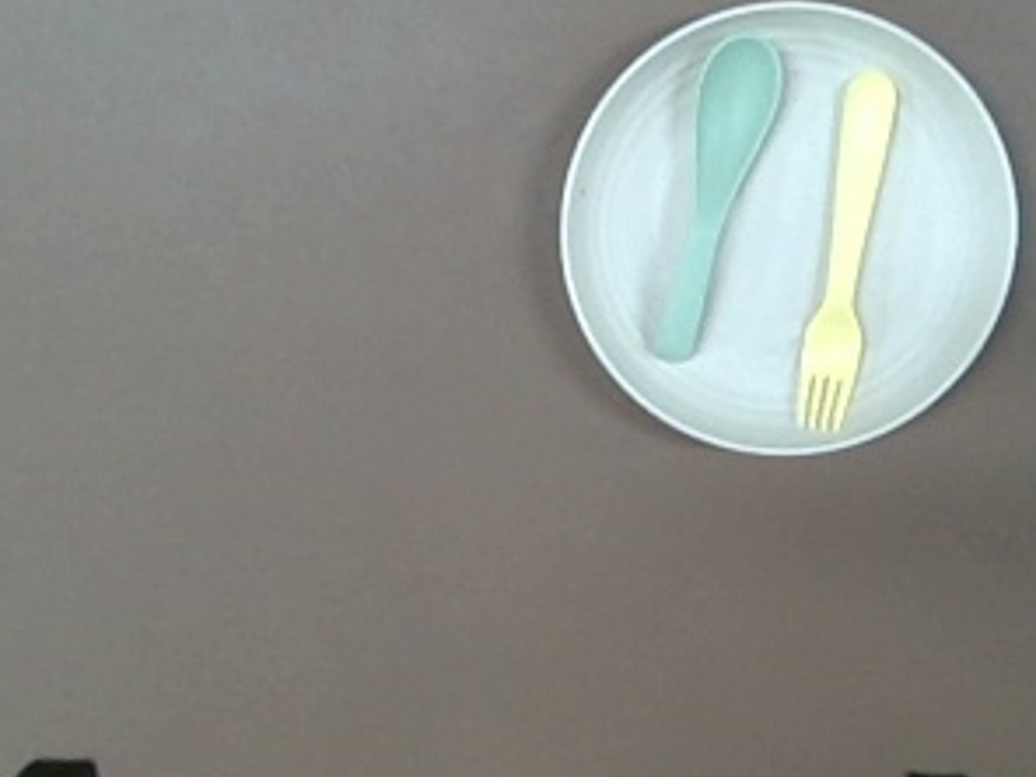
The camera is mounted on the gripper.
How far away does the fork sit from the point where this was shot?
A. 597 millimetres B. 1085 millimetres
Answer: A. 597 millimetres
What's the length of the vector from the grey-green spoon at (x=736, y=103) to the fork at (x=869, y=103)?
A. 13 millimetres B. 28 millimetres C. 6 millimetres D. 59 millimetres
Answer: D. 59 millimetres
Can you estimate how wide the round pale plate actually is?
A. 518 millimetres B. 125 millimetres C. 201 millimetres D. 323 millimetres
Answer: C. 201 millimetres
